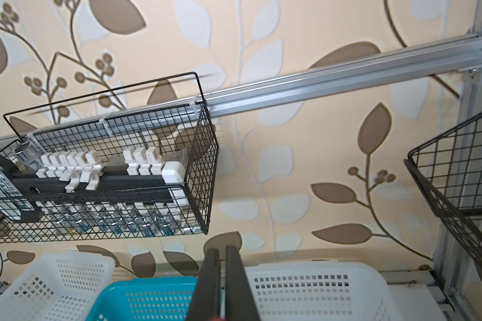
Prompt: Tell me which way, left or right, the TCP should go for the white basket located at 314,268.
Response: right

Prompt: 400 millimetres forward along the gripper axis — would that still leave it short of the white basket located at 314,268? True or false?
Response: false

